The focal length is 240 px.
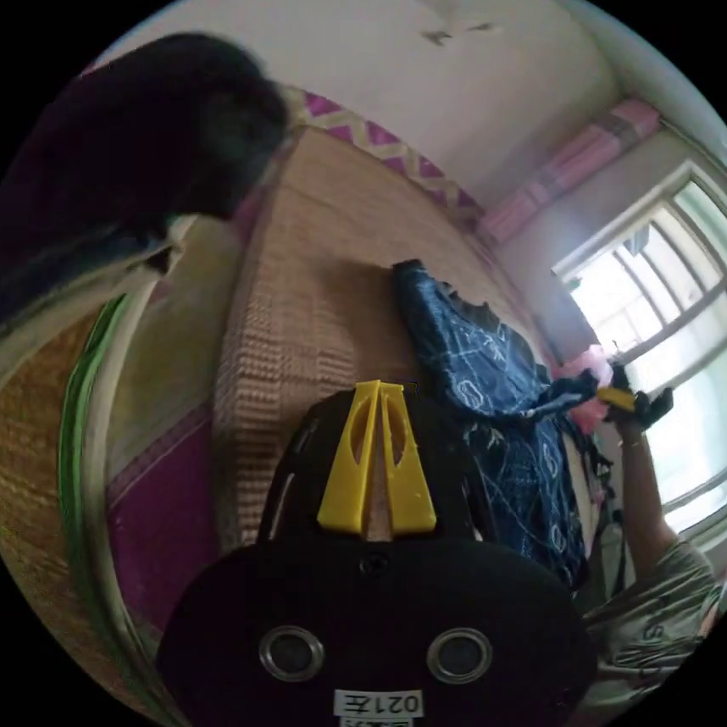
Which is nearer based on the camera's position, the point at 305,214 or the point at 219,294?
the point at 219,294

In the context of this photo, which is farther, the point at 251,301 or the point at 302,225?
the point at 302,225

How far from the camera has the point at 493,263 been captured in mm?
1174

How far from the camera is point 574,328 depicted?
3.338 ft

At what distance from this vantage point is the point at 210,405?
0.149 m

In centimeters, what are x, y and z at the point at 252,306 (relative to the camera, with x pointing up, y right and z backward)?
(5.2, -9.9, -20.0)

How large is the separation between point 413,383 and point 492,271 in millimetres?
1060

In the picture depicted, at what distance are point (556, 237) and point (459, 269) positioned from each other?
3.636 ft

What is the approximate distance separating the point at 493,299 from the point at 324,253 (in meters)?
0.648

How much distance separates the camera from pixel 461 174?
1205mm

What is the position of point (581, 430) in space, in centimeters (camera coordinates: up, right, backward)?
(-27.1, 94.2, -73.2)

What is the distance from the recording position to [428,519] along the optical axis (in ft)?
0.186

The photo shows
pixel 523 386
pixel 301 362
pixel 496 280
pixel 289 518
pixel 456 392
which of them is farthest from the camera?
pixel 496 280

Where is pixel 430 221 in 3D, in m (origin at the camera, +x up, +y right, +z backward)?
(0.532, 0.239, -0.783)

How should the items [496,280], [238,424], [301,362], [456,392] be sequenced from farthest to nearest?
[496,280] > [456,392] > [301,362] > [238,424]

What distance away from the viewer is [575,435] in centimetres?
64.0

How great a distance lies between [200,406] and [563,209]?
189.1 cm

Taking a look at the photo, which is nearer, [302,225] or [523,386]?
[302,225]

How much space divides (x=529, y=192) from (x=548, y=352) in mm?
1058

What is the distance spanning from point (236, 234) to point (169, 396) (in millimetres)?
201

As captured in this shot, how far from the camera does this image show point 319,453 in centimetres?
8.0

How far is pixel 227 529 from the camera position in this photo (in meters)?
0.115

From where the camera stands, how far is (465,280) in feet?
2.059
